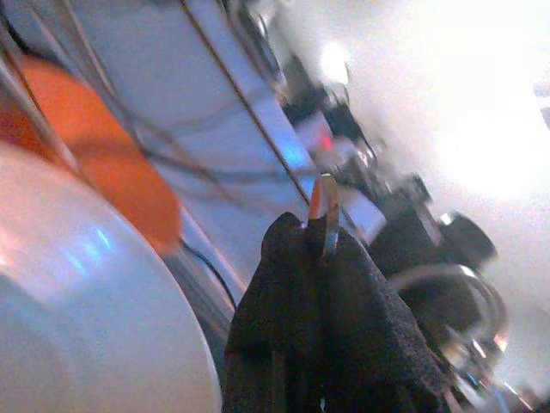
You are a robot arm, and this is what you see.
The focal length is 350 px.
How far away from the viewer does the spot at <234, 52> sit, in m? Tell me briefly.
It's about 0.449 metres away.
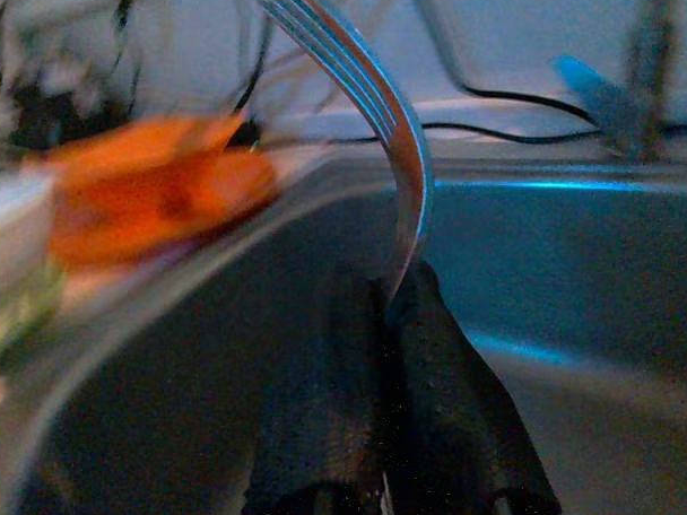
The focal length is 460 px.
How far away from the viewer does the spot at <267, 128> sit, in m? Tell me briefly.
It's about 0.544 metres away.
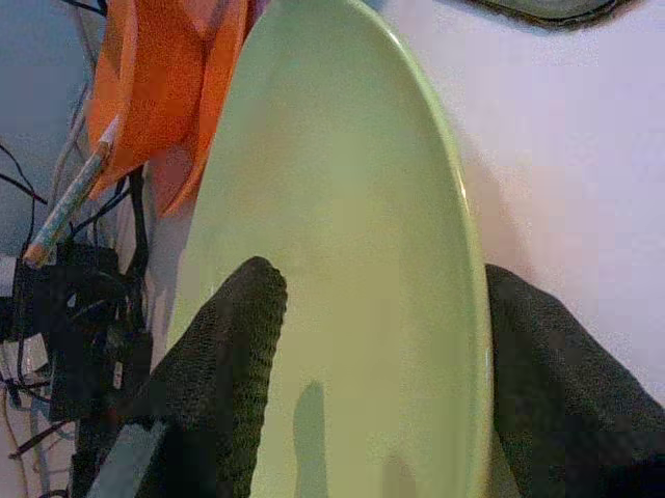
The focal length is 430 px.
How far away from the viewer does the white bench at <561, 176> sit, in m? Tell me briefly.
It's about 0.094 metres away.
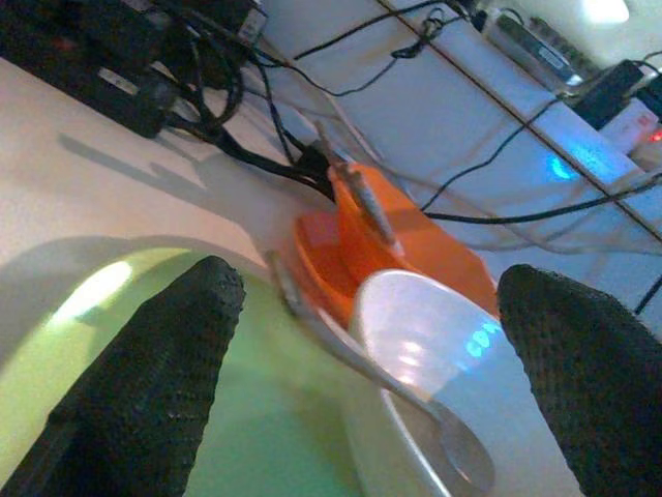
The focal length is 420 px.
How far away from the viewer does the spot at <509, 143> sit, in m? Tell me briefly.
It's about 0.485 metres away.
